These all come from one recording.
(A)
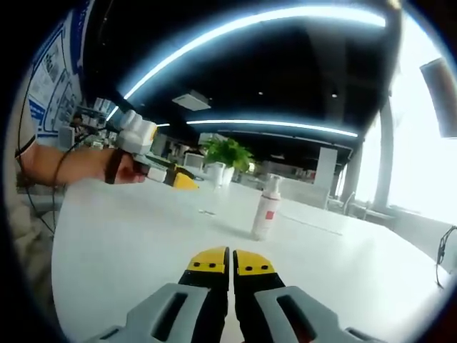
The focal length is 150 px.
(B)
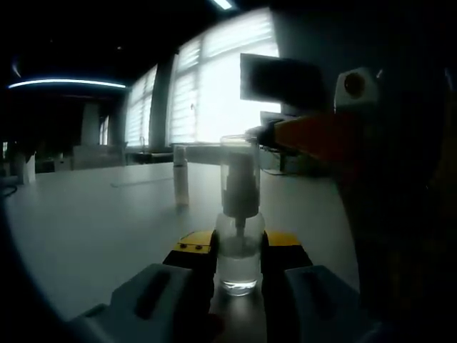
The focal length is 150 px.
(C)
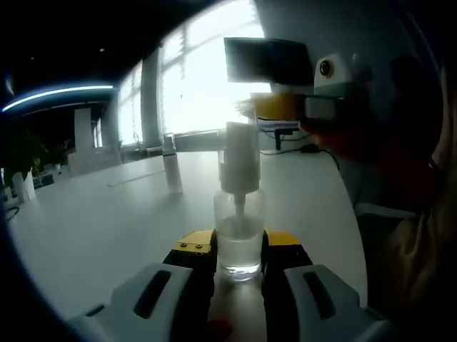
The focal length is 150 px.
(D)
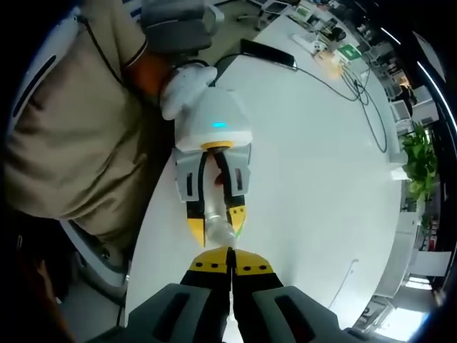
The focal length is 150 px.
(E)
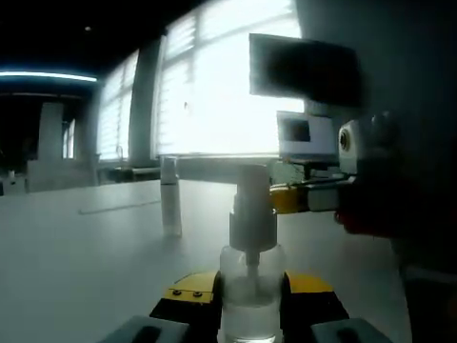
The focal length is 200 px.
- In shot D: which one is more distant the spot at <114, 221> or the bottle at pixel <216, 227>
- the spot at <114, 221>
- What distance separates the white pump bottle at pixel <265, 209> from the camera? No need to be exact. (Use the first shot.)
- 26 centimetres
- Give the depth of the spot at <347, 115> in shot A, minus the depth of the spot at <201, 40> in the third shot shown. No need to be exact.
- 104 centimetres
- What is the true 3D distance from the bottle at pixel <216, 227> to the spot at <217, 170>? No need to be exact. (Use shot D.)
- 9 centimetres
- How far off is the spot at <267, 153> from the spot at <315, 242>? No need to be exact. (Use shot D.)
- 22 centimetres
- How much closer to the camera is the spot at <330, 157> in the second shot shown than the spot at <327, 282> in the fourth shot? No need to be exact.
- 20 centimetres
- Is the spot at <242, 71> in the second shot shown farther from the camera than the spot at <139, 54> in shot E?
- no
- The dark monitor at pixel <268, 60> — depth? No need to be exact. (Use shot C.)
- 79 centimetres
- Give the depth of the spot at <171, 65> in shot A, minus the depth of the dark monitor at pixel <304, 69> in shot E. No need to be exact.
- 147 centimetres
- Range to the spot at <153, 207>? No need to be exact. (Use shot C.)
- 24 centimetres
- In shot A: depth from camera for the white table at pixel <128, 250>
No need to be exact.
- 13 centimetres
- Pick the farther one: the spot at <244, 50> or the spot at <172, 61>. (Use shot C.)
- the spot at <172, 61>
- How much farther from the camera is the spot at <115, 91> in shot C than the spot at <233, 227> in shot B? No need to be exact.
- 273 centimetres
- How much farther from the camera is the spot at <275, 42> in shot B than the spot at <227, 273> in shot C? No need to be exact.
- 106 centimetres
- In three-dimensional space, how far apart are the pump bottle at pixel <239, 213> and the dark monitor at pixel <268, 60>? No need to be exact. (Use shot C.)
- 102 centimetres
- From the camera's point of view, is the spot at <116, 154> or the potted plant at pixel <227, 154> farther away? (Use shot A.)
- the potted plant at pixel <227, 154>
